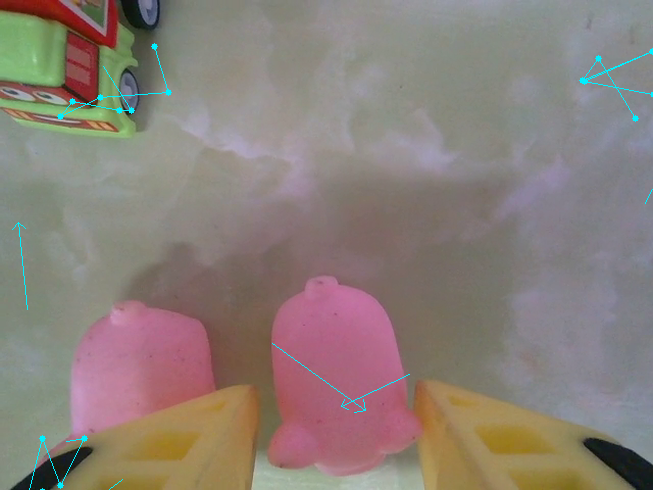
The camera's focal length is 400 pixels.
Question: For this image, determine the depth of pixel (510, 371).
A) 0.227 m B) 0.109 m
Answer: B)

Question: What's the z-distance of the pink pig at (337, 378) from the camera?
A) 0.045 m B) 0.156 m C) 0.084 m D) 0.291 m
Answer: C)

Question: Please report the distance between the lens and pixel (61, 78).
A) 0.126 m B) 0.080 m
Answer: B)

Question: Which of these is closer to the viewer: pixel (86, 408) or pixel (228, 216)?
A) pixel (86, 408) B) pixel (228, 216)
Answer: A)

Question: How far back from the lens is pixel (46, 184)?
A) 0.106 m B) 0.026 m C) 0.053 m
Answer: A)

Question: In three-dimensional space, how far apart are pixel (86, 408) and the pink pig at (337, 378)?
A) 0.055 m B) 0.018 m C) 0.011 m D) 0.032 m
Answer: A)

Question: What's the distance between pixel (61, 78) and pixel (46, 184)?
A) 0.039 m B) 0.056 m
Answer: A)

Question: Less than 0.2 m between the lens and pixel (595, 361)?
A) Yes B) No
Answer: A)

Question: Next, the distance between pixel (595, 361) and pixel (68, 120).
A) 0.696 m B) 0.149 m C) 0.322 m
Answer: B)

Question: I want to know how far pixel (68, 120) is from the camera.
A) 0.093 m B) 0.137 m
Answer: A)

